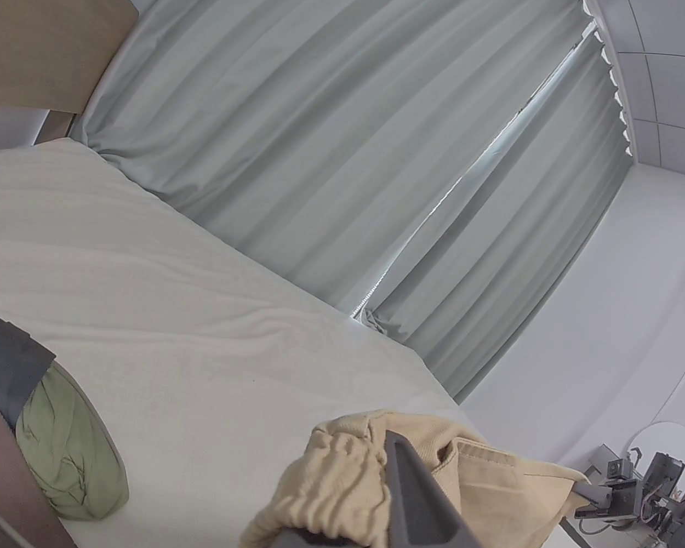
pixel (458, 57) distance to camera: 102 centimetres
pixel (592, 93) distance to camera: 129 centimetres
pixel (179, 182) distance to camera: 93 centimetres
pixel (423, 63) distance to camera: 103 centimetres
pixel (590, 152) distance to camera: 148 centimetres
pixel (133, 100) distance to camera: 77 centimetres
